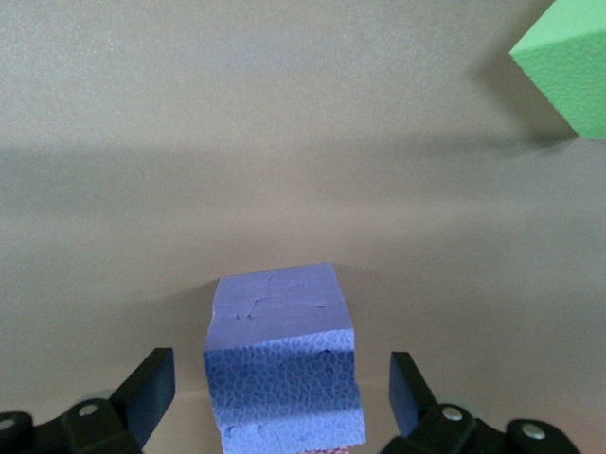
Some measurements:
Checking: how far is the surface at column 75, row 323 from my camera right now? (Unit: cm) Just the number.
19.2
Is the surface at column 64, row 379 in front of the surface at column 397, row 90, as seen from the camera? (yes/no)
No.
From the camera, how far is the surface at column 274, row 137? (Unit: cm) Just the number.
17.0
